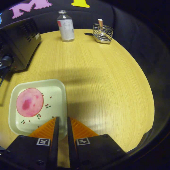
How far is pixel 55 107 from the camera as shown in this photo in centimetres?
15.3

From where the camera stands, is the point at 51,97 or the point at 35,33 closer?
the point at 51,97

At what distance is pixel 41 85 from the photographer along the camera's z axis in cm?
17.2

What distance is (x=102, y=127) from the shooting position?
0.467 feet

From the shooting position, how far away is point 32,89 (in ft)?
0.55

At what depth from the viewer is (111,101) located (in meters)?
0.17

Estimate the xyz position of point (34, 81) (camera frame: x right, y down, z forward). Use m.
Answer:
(-0.128, -0.012, 0.167)

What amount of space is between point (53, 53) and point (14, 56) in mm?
145

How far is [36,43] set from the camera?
233 mm

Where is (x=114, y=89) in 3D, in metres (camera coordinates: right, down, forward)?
(0.077, 0.012, 0.190)

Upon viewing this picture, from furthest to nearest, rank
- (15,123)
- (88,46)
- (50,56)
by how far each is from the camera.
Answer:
1. (88,46)
2. (50,56)
3. (15,123)

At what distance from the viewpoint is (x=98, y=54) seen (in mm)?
254

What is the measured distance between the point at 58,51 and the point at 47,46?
84 millimetres

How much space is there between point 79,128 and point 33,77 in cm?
19.7

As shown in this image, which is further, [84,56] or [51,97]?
[84,56]

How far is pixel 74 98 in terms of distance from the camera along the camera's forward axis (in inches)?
6.70

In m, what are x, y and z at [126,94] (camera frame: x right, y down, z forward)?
(0.113, 0.025, 0.187)

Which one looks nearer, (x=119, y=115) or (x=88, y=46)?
(x=119, y=115)

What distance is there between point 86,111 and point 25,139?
12.9 centimetres

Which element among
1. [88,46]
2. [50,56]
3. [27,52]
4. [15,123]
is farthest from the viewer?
[88,46]

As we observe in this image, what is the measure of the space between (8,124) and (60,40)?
1.461 feet

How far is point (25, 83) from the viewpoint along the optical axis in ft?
0.53

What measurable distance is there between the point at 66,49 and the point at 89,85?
0.608 ft
